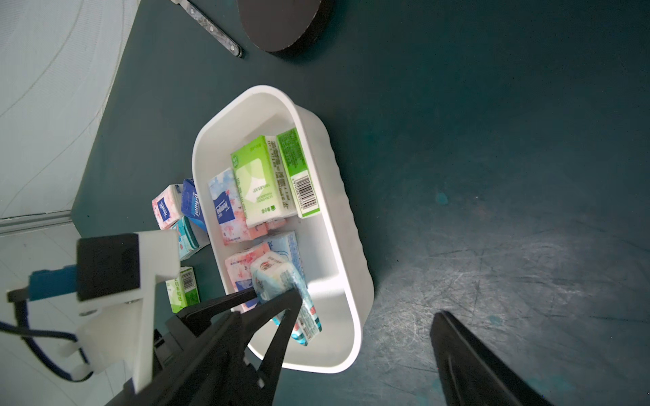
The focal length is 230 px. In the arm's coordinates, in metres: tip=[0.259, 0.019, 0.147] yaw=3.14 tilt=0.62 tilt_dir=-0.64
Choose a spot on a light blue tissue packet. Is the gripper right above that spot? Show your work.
Light blue tissue packet: at (282, 277)
Spot straight below the gripper: (408, 242)
Offset right in the image: about -0.096 m
Offset up in the image: about -0.027 m
Image right, in the arm's axes = (cos(yaw), sin(yaw)) = (cos(3.14), sin(3.14)) = (-1.000, 0.002)
Image up, in the arm's axes = (-sin(yaw), cos(yaw)) = (-0.002, -1.000)
Move = offset right * image right + offset up * image up = -0.096 * (-1.000, 0.002) + (-0.027) * (-0.002, -1.000) = (0.096, 0.027) m
Goal = tip + move = (0.259, 0.019) + (0.096, 0.027) = (0.355, 0.046) m
Distance to move = sqrt(0.096^2 + 0.027^2) = 0.100 m
Lined up (within 0.02 m)? 0.100 >= 0.02, so no
